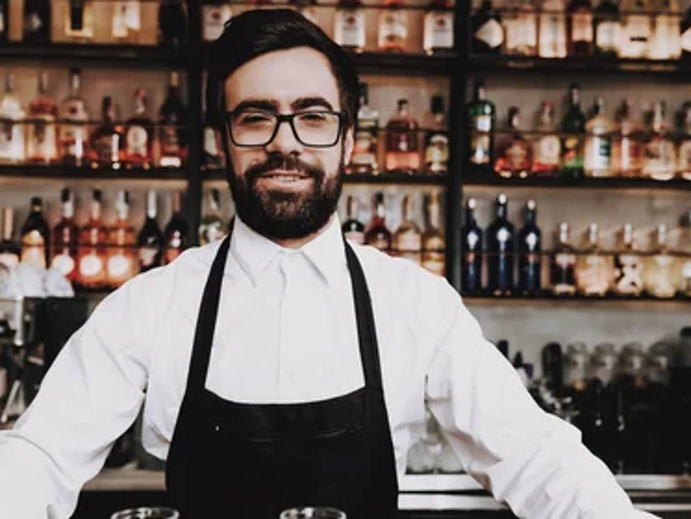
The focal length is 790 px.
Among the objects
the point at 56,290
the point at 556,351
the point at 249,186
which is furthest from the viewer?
the point at 556,351

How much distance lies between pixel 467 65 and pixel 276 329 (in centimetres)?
181

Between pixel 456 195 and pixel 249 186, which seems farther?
pixel 456 195

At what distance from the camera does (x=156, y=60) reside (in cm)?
294

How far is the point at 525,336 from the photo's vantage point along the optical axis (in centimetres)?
318

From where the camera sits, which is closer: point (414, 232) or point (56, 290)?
point (56, 290)

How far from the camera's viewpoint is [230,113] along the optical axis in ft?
4.47

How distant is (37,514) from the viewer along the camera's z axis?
3.52 ft

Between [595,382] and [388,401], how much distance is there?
164 centimetres

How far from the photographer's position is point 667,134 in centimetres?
309

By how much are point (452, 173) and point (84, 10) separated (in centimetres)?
151

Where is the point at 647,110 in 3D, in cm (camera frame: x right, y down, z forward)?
(120, -59, 322)

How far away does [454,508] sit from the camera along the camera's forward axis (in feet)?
7.87

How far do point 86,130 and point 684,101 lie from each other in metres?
2.34

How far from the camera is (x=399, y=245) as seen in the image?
3.07 m

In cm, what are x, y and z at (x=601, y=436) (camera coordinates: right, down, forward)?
(86, 60, 267)

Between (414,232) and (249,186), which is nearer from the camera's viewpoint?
(249,186)

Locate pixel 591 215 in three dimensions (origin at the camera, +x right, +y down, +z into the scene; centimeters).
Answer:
(98, -17, 320)

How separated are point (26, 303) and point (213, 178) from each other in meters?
0.83

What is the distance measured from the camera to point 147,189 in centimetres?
310

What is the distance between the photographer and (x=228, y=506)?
4.42ft

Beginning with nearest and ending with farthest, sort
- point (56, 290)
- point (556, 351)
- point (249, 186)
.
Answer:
point (249, 186) < point (56, 290) < point (556, 351)

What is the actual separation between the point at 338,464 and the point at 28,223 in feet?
6.89
